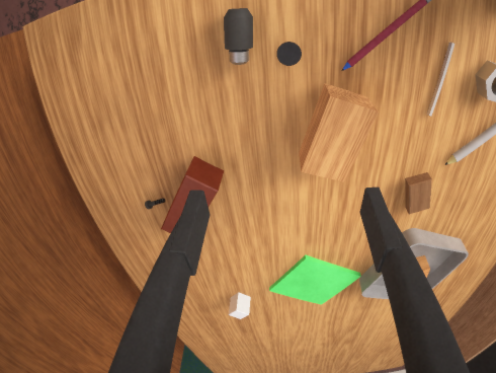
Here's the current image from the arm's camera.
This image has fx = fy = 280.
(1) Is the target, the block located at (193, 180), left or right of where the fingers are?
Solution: left
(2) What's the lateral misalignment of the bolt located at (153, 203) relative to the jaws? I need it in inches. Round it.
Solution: 6 inches left
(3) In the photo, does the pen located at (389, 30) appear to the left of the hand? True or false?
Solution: false
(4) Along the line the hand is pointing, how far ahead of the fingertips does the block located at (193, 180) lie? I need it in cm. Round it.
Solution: 11 centimeters
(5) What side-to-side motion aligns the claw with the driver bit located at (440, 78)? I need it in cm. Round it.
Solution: 16 centimeters right
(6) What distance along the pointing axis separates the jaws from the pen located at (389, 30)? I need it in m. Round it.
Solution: 0.14 meters
